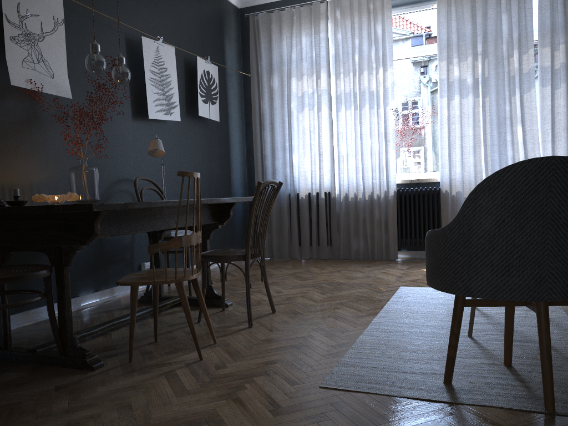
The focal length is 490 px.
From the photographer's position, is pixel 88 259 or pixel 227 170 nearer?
pixel 88 259

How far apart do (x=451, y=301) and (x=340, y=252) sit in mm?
2221

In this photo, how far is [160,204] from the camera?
225 cm

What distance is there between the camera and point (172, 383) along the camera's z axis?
195 centimetres

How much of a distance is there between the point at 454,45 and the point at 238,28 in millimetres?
2474

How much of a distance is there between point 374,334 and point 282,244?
316 cm

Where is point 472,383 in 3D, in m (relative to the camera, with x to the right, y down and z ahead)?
(0.70, 0.60, 1.82)

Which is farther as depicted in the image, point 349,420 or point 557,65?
point 557,65

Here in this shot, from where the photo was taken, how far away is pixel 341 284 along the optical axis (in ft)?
12.7

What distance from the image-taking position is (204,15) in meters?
5.07

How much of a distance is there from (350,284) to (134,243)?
1771 mm

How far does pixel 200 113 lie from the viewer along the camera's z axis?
15.6ft

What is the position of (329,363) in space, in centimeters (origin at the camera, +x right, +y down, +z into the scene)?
(19, 61, 210)

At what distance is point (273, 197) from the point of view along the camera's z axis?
292cm

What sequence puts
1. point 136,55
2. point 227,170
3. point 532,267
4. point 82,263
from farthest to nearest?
point 227,170, point 136,55, point 82,263, point 532,267

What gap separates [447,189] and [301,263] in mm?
1664

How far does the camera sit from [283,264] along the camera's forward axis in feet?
16.8

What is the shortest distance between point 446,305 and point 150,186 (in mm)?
2423

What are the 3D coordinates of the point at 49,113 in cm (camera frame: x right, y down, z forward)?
(-154, -70, 322)

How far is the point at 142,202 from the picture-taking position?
2.14 meters

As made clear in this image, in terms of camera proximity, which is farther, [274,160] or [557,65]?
[274,160]

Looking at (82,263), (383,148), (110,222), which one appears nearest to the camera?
(110,222)

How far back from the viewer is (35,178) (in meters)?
3.11
